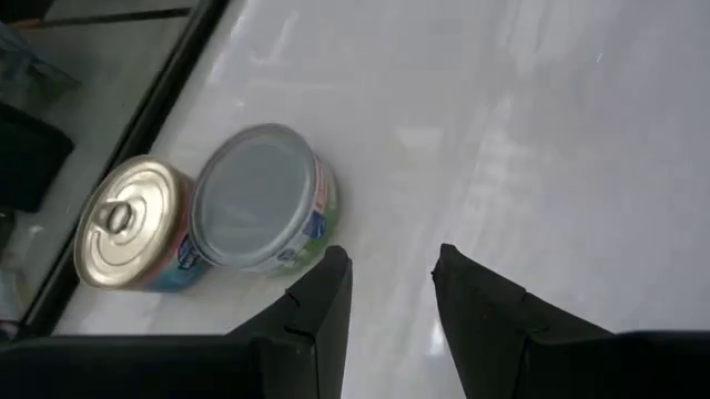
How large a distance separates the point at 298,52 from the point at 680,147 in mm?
239

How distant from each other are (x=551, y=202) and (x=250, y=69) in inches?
9.60

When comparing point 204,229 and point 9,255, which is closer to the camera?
point 204,229

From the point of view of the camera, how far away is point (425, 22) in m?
0.236

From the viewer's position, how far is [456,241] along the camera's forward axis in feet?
0.584

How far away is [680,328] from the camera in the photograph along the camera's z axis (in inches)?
5.25

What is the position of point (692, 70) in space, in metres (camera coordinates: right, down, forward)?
(0.152, -0.060, 0.162)

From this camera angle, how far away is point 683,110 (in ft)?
0.518

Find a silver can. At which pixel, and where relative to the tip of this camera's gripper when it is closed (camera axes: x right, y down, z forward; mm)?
(261, 213), offset (-62, -13, 82)

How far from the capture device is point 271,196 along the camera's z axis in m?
0.193

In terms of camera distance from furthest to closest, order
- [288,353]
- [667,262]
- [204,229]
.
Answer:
1. [204,229]
2. [667,262]
3. [288,353]

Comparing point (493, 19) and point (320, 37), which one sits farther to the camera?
point (320, 37)

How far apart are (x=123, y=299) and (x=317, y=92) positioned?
0.669ft

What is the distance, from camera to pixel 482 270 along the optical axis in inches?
3.38

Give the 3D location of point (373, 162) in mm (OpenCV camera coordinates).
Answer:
(9, -24, 214)

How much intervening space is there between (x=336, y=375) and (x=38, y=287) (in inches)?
12.50

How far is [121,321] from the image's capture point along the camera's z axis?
250 mm

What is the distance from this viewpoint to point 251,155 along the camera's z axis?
20.9 cm
